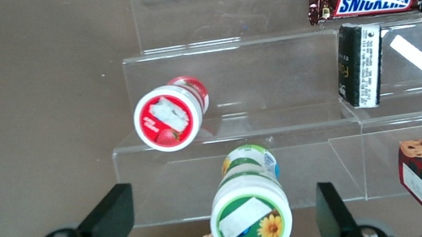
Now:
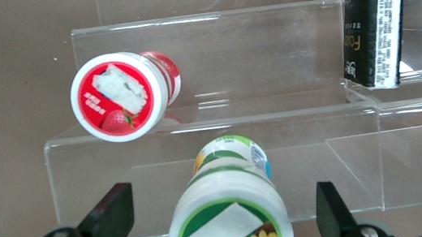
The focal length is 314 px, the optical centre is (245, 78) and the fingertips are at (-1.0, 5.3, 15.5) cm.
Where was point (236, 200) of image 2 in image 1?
[254, 195]
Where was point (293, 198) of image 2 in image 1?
[296, 190]
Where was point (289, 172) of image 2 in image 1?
[293, 171]
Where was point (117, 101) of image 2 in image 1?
[167, 123]
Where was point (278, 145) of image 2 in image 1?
[285, 150]
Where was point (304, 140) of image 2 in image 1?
[305, 147]
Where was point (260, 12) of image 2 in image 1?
[270, 43]
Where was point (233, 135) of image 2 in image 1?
[250, 145]
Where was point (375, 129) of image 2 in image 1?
[359, 140]
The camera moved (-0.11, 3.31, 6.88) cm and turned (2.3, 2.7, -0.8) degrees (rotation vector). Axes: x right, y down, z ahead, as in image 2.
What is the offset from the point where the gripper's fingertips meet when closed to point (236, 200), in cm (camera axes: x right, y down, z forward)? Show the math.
Same point in image 1: (254, 195)
Lens distortion: small
Without the rotation = (254, 195) rotated by (-2.3, -2.7, 0.8) degrees = (237, 210)
Parallax in y = 210 - 200 = 10 px
Pixels from centre = 210 - 78 = 132 px
Depth = (focal length · move down - pixels from centre · move ahead) / parallax = (314 · 3.31 - 132 · 6.88) / 10 = (1039.34 - 908.16) / 10 = 131.18 / 10 = 13.1 cm
Right of the camera = (x - centre x) · depth / focal length = (236 - 245) · 13.1 / 314 = -0.4 cm
Down from the camera = (y - centre y) · depth / focal length = (200 - 78) · 13.1 / 314 = 5.1 cm
From the fingertips = (right, down, depth) - fingertips = (-0.4, 5.1, 13.1) - (-1.0, 5.3, 15.5) = (0.6, -0.2, -2.4) cm
Between the fingers? yes
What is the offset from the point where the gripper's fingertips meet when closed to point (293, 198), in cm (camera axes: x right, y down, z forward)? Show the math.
Same point in image 1: (296, 190)
Lens distortion: small
Without the rotation = (296, 190) rotated by (-2.3, -2.7, 0.8) degrees = (280, 204)
Parallax in x = 280 - 293 = -13 px
Pixels from centre = 280 - 245 = 35 px
Depth = (focal length · move right - pixels from centre · move ahead) / parallax = (314 · (-0.11) - 35 · 6.88) / (-13) = (-34.54 - 240.8) / (-13) = -275.34 / (-13) = 21.2 cm
Right of the camera = (x - centre x) · depth / focal length = (293 - 245) · 21.2 / 314 = 3.2 cm
Down from the camera = (y - centre y) · depth / focal length = (198 - 78) · 21.2 / 314 = 8.1 cm
From the fingertips = (right, down, depth) - fingertips = (3.2, 8.1, 21.2) - (-1.0, 5.3, 15.5) = (4.2, 2.8, 5.7) cm
Between the fingers? no
